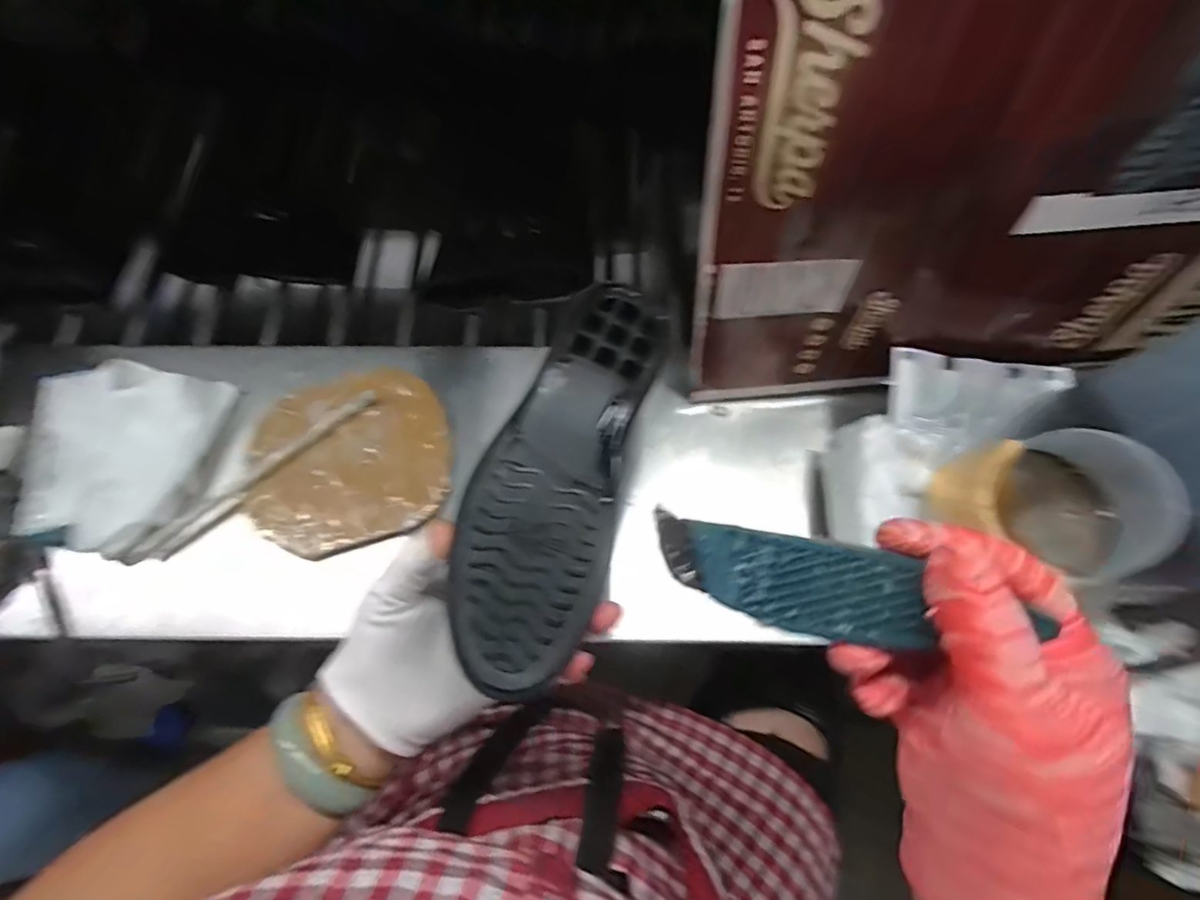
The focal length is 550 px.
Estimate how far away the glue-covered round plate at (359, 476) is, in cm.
42.1
